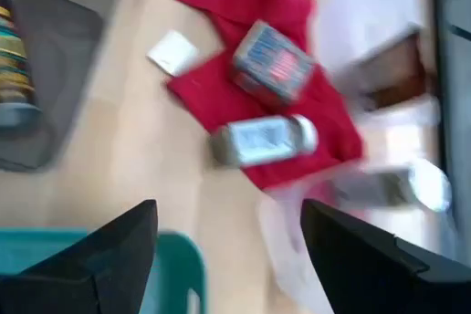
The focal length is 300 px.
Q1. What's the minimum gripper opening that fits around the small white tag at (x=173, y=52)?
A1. ~4.3 cm.

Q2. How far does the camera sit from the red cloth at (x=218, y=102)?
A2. ~34.0 cm.

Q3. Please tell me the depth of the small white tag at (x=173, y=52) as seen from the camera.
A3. ~33.7 cm.

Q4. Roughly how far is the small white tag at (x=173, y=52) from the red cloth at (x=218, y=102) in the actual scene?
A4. ~7.7 cm.

